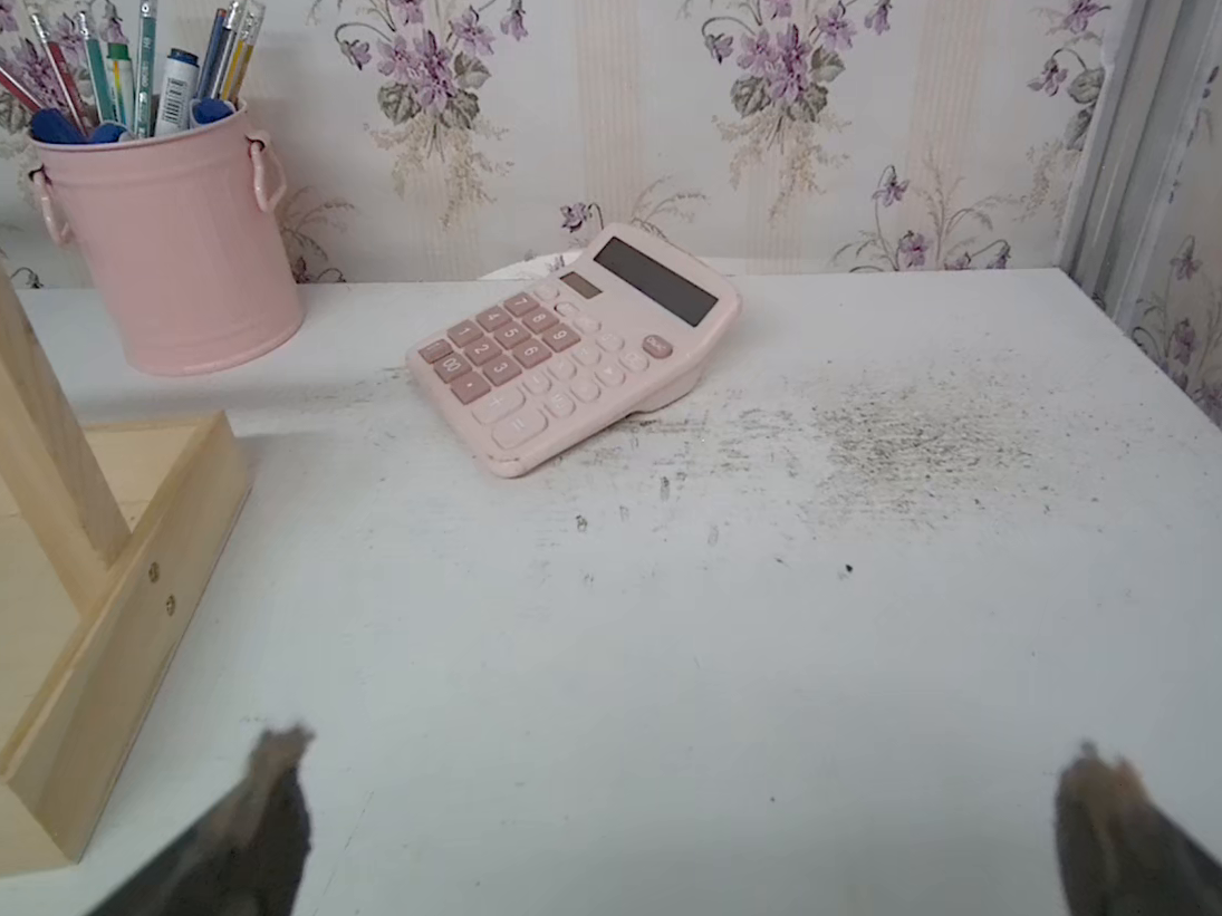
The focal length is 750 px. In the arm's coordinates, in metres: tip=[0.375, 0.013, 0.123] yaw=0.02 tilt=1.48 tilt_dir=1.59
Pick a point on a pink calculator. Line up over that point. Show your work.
Pink calculator: pixel (596, 345)
Going straight down, the gripper lands: below the picture
Error right in the picture ~ -0.040 m
Error up in the picture ~ 0.269 m
Picture right, in the arm's axes = (cos(yaw), sin(yaw)) = (cos(0.02), sin(0.02)) = (1.000, 0.020)
Picture up, in the arm's axes = (-sin(yaw), cos(yaw)) = (-0.020, 1.000)
Move = error right * picture right + error up * picture up = -0.040 * (1.000, 0.020) + 0.269 * (-0.020, 1.000) = (-0.045, 0.268) m
Goal = tip + move = (0.375, 0.013) + (-0.045, 0.268) = (0.330, 0.281) m
Length of the move = sqrt((-0.045)**2 + 0.268**2) = 0.272 m
Lined up before moving (within 0.02 m)? 0.272 >= 0.02, so no
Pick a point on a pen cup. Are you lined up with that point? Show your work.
Pen cup: pixel (164, 205)
Going straight down, the gripper lands: below the picture
Error right in the picture ~ -0.242 m
Error up in the picture ~ 0.284 m
Picture right, in the arm's axes = (cos(yaw), sin(yaw)) = (cos(0.02), sin(0.02)) = (1.000, 0.020)
Picture up, in the arm's axes = (-sin(yaw), cos(yaw)) = (-0.020, 1.000)
Move = error right * picture right + error up * picture up = -0.242 * (1.000, 0.020) + 0.284 * (-0.020, 1.000) = (-0.248, 0.279) m
Goal = tip + move = (0.375, 0.013) + (-0.248, 0.279) = (0.127, 0.292) m
Length of the move = sqrt((-0.248)**2 + 0.279**2) = 0.373 m
Lined up (within 0.02 m)? 0.373 >= 0.02, so no
